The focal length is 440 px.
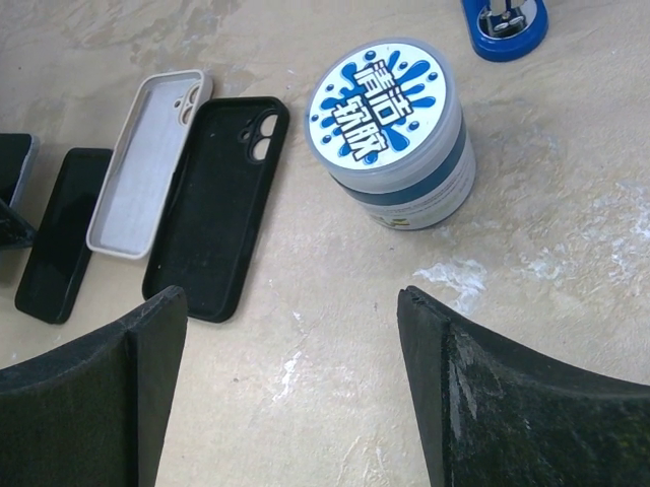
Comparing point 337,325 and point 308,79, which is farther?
point 308,79

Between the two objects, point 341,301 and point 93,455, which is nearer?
point 93,455

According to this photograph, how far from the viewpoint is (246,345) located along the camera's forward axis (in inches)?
9.98

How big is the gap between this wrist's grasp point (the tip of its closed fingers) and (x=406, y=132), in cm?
7.7

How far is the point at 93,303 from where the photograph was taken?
318 millimetres

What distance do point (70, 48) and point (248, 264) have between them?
35.7 cm

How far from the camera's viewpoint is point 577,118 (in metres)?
0.216

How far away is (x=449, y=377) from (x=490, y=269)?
4.75 inches

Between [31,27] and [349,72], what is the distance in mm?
507

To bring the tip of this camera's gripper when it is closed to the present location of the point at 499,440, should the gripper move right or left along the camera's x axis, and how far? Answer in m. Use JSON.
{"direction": "right", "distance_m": 0.042}

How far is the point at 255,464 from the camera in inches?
9.07

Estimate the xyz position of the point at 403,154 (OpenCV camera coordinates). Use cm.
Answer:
(2.9, -3.3, 16.9)

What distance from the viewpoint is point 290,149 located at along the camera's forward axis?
28.1cm

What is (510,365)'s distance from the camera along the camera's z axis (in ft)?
0.274

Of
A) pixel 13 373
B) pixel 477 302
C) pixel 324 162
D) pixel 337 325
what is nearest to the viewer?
pixel 13 373

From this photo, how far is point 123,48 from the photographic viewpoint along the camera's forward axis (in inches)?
15.81

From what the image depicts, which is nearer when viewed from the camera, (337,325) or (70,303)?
(337,325)

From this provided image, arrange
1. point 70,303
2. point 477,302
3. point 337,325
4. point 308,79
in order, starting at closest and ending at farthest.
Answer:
point 477,302
point 337,325
point 308,79
point 70,303

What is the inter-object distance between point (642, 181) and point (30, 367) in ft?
0.755

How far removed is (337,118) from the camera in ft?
0.613

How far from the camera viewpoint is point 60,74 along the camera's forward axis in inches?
17.25

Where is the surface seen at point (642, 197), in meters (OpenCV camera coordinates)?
(0.135, -0.020, 0.195)

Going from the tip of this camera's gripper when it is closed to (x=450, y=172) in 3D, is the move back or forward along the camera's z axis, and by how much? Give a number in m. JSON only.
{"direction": "forward", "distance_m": 0.042}

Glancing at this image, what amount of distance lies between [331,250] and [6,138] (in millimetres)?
385

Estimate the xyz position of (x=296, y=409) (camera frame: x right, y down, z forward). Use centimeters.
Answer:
(-1.6, 8.7, 23.0)

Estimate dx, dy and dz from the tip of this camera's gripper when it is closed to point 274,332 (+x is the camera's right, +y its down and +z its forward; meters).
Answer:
(-0.017, 0.033, 0.099)

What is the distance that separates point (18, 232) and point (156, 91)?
162 mm
